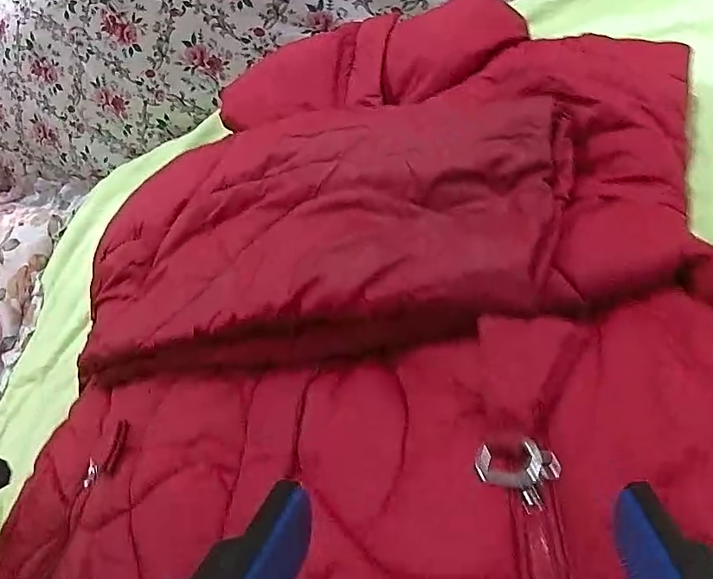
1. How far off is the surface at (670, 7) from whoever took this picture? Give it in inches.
13.3 inches
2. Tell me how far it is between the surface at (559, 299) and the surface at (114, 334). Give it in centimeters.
28.1 centimeters
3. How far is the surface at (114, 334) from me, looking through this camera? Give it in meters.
0.336 meters
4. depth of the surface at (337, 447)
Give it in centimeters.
23.4 centimeters
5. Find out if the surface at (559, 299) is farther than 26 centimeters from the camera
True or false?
false
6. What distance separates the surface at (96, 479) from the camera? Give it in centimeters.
31.1 centimeters
